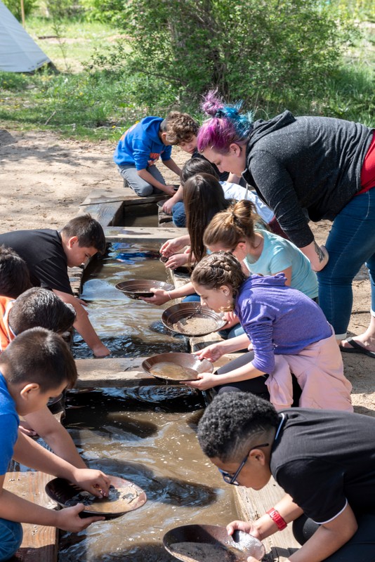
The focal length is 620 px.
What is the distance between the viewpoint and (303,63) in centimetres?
1025

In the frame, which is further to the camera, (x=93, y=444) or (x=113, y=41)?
(x=113, y=41)

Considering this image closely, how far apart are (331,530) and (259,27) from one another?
9545 millimetres

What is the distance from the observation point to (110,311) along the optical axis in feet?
15.1

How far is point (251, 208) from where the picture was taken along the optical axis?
323 centimetres

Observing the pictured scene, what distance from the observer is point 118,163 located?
705 cm

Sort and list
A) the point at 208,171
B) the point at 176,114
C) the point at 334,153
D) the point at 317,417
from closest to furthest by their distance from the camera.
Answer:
the point at 317,417 < the point at 334,153 < the point at 208,171 < the point at 176,114

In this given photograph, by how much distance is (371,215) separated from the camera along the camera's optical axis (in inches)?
130

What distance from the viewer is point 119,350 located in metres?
4.04

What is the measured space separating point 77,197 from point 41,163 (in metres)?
1.57

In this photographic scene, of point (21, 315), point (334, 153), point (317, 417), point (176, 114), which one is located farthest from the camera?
point (176, 114)

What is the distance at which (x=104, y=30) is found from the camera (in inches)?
1007

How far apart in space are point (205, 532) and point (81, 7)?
3145 centimetres

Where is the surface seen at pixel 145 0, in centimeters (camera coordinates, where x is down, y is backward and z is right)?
(-469, -1033, -70)

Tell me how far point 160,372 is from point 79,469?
38.0 inches

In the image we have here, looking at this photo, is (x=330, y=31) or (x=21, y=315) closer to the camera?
(x=21, y=315)

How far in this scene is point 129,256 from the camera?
5.65 m

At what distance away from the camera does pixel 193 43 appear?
10.4 meters

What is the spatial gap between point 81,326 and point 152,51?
832 cm

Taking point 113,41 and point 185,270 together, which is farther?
point 113,41

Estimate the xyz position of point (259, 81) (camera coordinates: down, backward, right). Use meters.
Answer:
(-3.25, -10.09, 1.18)

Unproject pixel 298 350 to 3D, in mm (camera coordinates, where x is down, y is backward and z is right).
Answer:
(320, -2830, 510)

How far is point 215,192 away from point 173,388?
1.28 m
